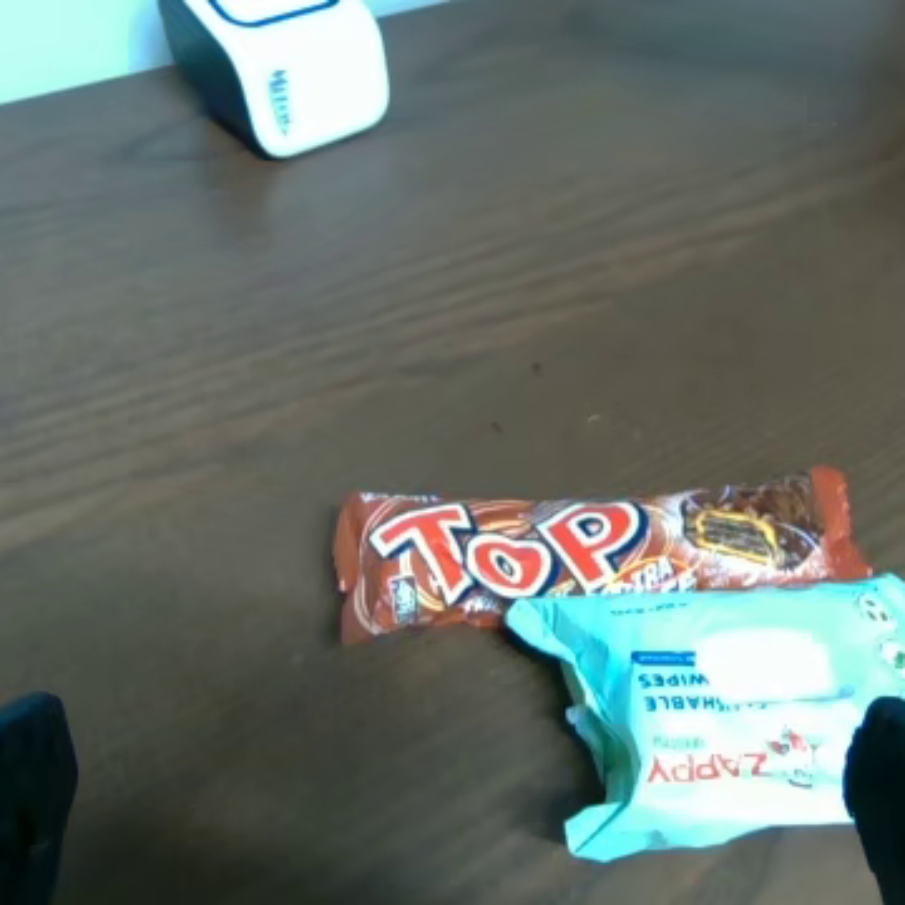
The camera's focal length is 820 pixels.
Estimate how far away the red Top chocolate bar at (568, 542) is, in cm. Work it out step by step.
True size ≈ 17.0 cm
Edge pixels: (337, 570), (849, 508)
Apparent size = √((849 - 337)² + (570 - 508)²) = 516 px
Distance = focal length × true size / apparent size = 820 × 17.0 / 516 = 27.0 cm
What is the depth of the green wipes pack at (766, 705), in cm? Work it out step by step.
True size ≈ 5.9 cm
Edge pixels: (749, 591), (784, 822)
Apparent size = √((784 - 749)² + (822 - 591)²) = 234 px
Distance = focal length × true size / apparent size = 820 × 5.9 / 234 = 20.7 cm
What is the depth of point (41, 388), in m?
0.324
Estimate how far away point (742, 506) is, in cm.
27.2
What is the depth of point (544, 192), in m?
0.429
